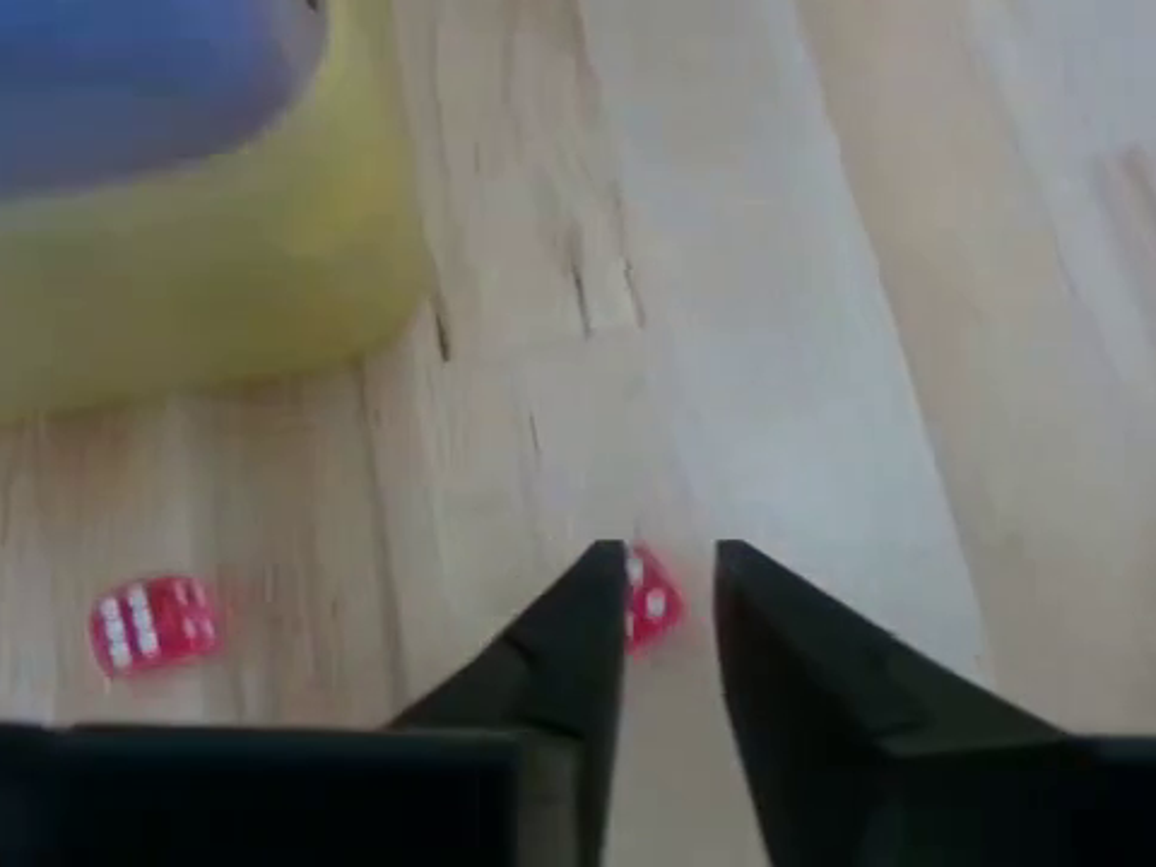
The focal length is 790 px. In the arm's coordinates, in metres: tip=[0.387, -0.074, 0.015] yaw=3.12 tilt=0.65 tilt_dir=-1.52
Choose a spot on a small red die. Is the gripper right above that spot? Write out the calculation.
Small red die: pixel (646, 598)
Where the gripper would land: (667, 585)
Gap right in the image ≈ -0.004 m
Gap up in the image ≈ -0.002 m
Image right, in the arm's axes = (cos(yaw), sin(yaw)) = (cos(3.12), sin(3.12)) = (-1.000, 0.022)
Image up, in the arm's axes = (-sin(yaw), cos(yaw)) = (-0.022, -1.000)
Move = gap right × image right + gap up × image up = -0.004 × (-1.000, 0.022) + (-0.002) × (-0.022, -1.000) = (0.004, 0.002) m
Target = tip + move = (0.387, -0.074) + (0.004, 0.002) = (0.391, -0.072) m
Length of the move = √(0.004² + 0.002²) = 0.004 m
Lined up (within 0.02 m)? 0.004 < 0.02, so yes
